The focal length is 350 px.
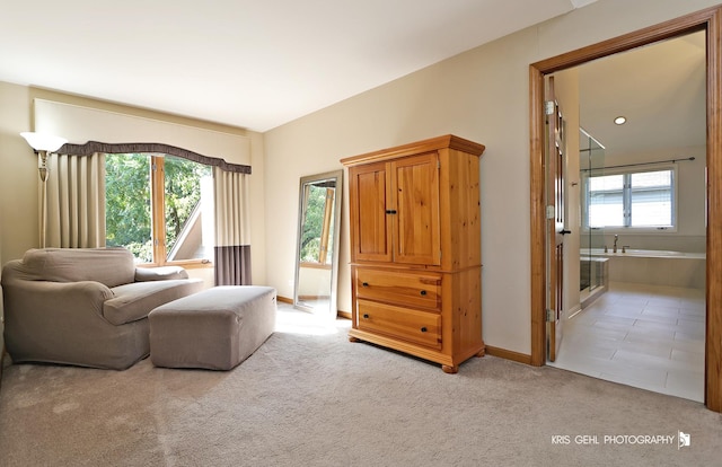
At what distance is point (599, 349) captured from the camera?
2.68m

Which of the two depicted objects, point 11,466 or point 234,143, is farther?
point 234,143

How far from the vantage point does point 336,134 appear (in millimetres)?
3877

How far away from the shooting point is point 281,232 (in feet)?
15.5

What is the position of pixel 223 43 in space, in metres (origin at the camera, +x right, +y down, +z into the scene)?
(-1.02, -1.42, 2.57)

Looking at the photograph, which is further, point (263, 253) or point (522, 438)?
point (263, 253)

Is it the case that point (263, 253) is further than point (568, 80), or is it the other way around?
point (263, 253)

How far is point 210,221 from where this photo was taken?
455cm

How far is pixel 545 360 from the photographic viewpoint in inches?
95.1

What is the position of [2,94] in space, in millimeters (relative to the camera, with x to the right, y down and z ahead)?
(-3271, -1272, 3154)

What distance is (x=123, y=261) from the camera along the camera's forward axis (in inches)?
134

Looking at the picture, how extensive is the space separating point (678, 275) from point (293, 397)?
18.7ft

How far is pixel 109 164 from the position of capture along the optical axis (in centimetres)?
383

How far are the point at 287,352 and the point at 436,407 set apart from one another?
1358 millimetres

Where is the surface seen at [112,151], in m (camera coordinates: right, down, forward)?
(-2.66, -0.87, 3.69)

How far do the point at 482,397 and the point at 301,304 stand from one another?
2.66 metres

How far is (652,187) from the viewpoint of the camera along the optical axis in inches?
232

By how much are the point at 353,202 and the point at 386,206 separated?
0.38m

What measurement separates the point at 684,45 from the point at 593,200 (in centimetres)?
290

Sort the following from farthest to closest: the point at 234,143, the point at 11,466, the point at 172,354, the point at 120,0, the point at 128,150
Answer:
the point at 234,143
the point at 128,150
the point at 172,354
the point at 120,0
the point at 11,466

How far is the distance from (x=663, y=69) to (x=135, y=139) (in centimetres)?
598

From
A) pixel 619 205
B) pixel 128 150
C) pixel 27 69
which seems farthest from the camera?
pixel 619 205

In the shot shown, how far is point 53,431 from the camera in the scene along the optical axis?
1.73 meters
